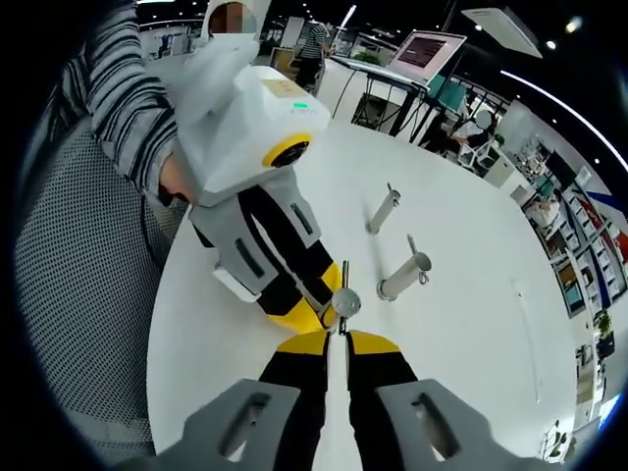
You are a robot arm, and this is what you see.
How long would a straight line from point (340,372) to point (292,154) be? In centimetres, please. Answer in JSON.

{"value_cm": 16.5}

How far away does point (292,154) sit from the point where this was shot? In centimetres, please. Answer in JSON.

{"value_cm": 9.4}

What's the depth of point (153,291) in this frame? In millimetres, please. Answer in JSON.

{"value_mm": 161}

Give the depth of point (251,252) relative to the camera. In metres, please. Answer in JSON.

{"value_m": 0.116}

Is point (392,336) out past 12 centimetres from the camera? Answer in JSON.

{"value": true}

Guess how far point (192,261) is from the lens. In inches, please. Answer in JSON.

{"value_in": 6.6}

